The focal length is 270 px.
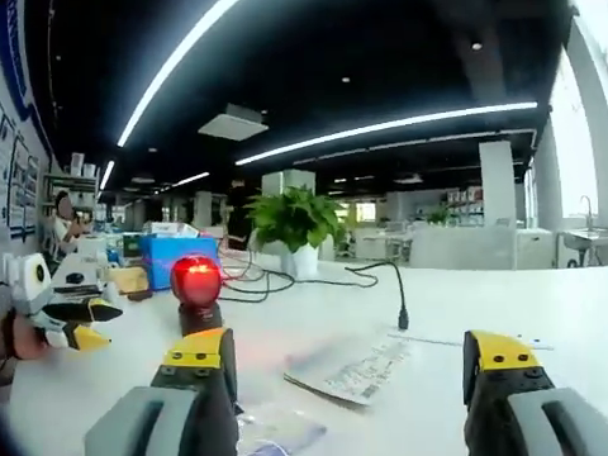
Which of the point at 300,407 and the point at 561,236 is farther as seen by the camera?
the point at 561,236

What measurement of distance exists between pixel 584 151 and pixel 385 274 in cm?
270.4

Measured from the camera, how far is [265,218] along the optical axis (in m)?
0.858

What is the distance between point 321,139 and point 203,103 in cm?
213.7

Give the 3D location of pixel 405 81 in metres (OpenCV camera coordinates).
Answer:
(1.204, -1.827, 2.810)

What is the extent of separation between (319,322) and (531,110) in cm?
455.3

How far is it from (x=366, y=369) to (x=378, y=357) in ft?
0.100

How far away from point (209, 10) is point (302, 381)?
242.1 cm

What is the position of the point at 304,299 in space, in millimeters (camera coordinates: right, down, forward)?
(-3, 179, 659)

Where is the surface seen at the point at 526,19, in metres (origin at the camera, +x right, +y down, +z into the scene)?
(1.937, -1.950, 1.246)

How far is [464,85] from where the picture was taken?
2.635m

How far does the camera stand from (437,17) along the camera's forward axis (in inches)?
64.87

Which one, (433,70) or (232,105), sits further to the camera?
(232,105)

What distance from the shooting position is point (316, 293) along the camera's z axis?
0.708 meters

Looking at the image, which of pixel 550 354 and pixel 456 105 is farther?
pixel 456 105

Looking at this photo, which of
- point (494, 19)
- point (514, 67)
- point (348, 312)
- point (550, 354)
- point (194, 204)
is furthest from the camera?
point (194, 204)

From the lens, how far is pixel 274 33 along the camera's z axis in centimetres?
216.6

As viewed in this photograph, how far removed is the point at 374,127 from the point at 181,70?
9.921ft

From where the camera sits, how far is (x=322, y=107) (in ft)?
11.988

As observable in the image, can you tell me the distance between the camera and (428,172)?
496.5cm

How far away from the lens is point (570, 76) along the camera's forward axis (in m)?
1.387

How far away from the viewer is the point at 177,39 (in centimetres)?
210.0

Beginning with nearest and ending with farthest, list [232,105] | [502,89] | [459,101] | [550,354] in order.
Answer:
[550,354] < [502,89] < [459,101] < [232,105]
